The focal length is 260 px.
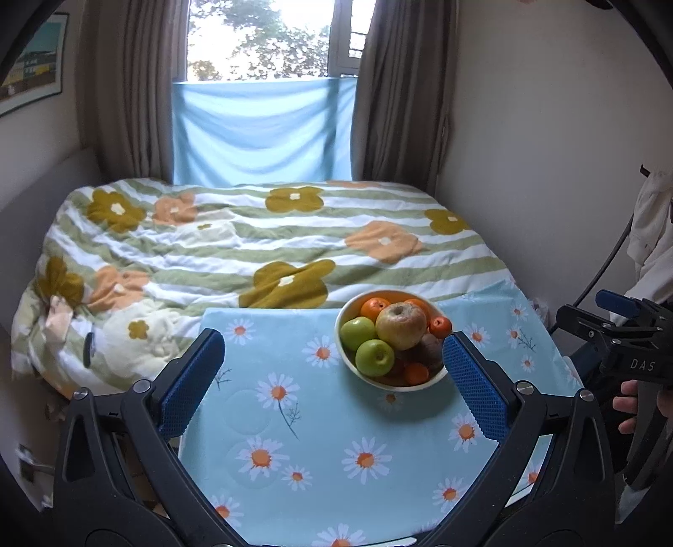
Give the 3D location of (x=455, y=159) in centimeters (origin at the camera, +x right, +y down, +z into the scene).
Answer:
(69.3, -56.4, 130.5)

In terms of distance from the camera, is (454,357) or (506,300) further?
(506,300)

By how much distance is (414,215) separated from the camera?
115.4 cm

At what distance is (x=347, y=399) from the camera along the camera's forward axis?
12.91 inches

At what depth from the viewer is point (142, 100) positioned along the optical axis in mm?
888

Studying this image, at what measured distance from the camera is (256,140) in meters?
1.38

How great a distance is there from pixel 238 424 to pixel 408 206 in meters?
1.16

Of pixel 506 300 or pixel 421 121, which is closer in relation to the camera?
pixel 506 300

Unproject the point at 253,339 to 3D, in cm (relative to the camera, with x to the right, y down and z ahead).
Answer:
(-13.3, 13.5, 39.4)

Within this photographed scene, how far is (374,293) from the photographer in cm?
45.4

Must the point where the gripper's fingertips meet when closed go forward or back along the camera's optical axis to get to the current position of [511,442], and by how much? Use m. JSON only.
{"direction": "back", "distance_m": 0.088}

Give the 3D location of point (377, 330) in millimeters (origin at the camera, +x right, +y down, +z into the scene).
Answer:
(60, 104, 354)

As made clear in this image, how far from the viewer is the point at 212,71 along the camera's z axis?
3.558ft

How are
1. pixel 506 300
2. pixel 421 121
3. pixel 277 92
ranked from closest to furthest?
pixel 506 300
pixel 277 92
pixel 421 121

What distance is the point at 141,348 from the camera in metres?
0.50

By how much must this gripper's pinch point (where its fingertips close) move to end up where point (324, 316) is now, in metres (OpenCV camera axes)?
(-0.018, 0.069, 0.318)

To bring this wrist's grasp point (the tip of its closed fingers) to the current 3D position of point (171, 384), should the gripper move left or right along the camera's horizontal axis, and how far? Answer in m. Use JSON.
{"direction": "left", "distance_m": 0.056}

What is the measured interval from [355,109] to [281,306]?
1153mm

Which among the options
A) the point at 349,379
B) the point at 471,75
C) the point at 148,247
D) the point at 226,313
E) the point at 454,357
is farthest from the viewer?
the point at 471,75

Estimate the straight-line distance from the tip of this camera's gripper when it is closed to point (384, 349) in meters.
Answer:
0.22

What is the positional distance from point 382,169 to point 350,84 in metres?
0.57

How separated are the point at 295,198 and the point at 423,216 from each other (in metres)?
0.60

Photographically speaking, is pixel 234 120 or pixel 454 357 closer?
pixel 454 357

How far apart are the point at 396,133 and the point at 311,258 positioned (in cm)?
101.0

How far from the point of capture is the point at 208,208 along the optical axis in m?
1.04

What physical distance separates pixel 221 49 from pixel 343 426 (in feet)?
5.65

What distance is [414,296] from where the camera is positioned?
0.45 meters
